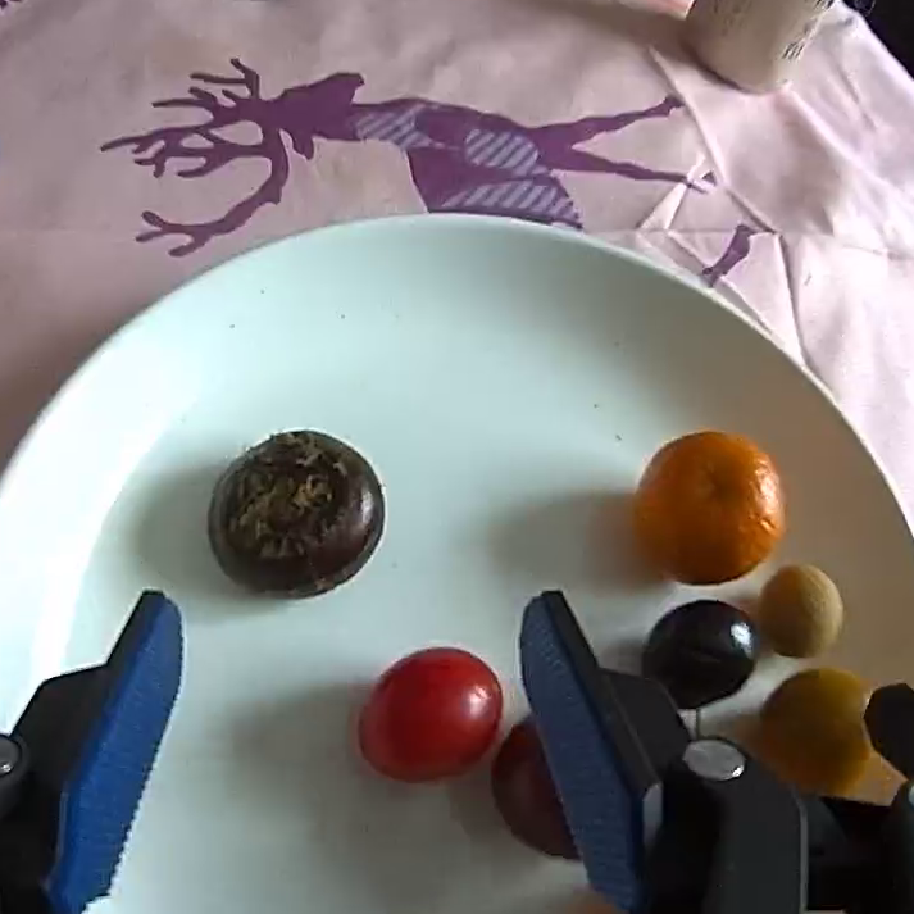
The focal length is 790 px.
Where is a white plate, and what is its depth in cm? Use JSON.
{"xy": [298, 323], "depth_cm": 21.2}
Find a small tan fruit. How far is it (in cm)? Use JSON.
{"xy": [800, 608], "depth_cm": 18.0}
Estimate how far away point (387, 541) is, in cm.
19.9
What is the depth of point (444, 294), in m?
0.223
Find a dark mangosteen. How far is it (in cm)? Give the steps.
Position in the image: (298, 512)
Edges: (208, 515), (383, 515)
Apparent size = 383 − 208 = 175 px
True size ≈ 4.1 cm
Depth = focal length × true size / apparent size = 790 × 4.1 / 175 = 18.5 cm
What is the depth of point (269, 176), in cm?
26.5
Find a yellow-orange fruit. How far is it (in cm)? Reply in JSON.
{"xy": [817, 727], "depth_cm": 15.4}
